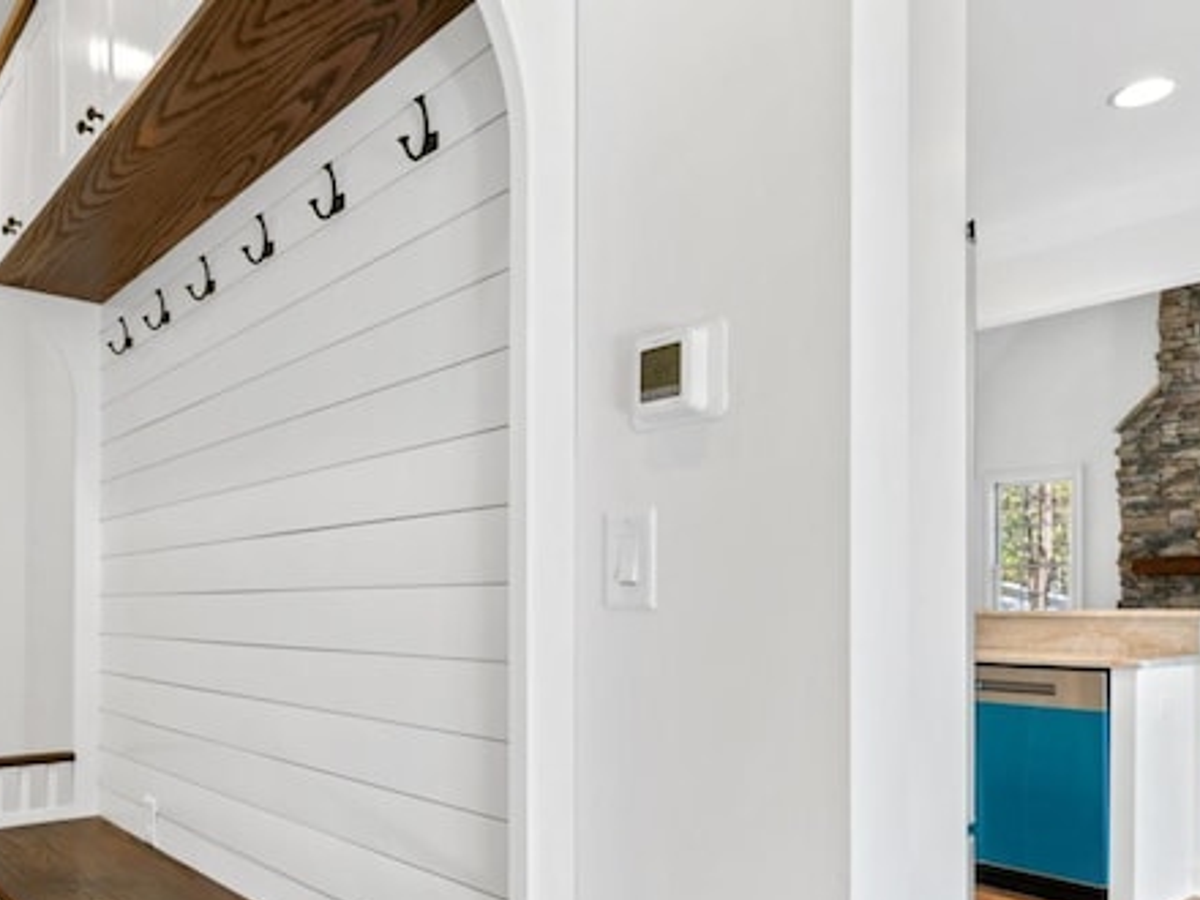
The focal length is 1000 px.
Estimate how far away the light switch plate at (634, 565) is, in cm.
117.7
